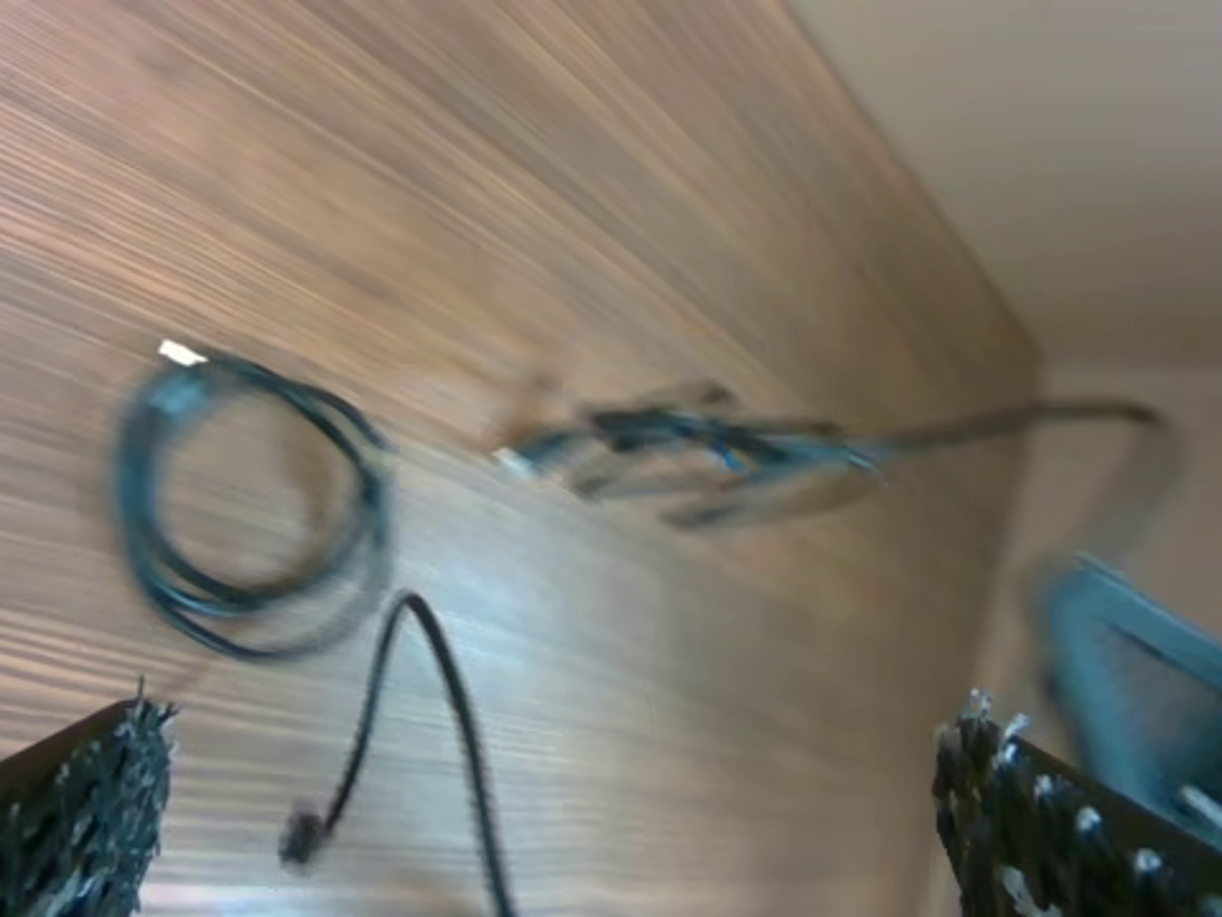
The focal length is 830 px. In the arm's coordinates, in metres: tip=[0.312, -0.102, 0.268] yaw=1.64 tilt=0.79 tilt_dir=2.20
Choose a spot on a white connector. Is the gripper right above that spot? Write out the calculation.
White connector: pixel (174, 352)
Going straight down, the gripper lands at: (68, 505)
Error right in the picture ≈ 0.039 m
Error up in the picture ≈ 0.059 m
Picture right, in the arm's axes = (cos(yaw), sin(yaw)) = (cos(1.64), sin(1.64)) = (-0.069, 0.998)
Picture up, in the arm's axes = (-sin(yaw), cos(yaw)) = (-0.998, -0.069)
Move = error right × picture right + error up × picture up = 0.039 × (-0.069, 0.998) + 0.059 × (-0.998, -0.069) = (-0.062, 0.035) m
Goal = tip + move = (0.312, -0.102) + (-0.062, 0.035) = (0.250, -0.067) m
Distance to move = √((-0.062)² + 0.035²) = 0.071 m
Lined up (within 0.02 m)? 0.071 ≥ 0.02, so no
